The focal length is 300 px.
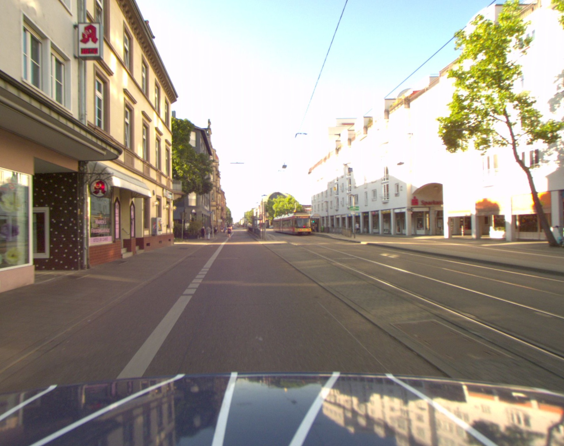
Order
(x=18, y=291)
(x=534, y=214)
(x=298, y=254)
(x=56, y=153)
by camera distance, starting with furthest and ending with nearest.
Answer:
1. (x=534, y=214)
2. (x=298, y=254)
3. (x=56, y=153)
4. (x=18, y=291)

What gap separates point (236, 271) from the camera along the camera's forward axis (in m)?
10.0

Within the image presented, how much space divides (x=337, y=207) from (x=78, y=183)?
57.0m

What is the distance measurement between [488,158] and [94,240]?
29322mm

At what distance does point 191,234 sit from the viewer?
35.7 meters

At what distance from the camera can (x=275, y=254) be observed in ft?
57.0

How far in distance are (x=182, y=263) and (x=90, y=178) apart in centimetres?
537

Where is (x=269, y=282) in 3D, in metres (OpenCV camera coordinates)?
(-0.47, 1.76, 8.97)

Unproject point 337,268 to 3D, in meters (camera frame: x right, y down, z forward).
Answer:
(2.07, 1.81, 12.68)

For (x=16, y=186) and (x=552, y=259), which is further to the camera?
(x=552, y=259)

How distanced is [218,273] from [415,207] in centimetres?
3414

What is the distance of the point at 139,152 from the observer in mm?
14836

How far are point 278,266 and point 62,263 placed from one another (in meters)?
7.74

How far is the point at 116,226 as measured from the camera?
11.8 meters

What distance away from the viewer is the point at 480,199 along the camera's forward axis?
28.5 metres

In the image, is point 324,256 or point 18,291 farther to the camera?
point 324,256

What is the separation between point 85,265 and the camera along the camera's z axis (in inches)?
350

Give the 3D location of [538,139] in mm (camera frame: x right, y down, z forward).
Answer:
(13890, -4646, 19329)

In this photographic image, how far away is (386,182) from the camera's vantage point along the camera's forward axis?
4371 cm

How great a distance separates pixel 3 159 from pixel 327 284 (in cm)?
841

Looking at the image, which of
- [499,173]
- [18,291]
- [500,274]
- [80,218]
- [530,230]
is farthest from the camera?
[530,230]

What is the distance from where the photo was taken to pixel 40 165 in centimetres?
692

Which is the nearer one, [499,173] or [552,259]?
[552,259]
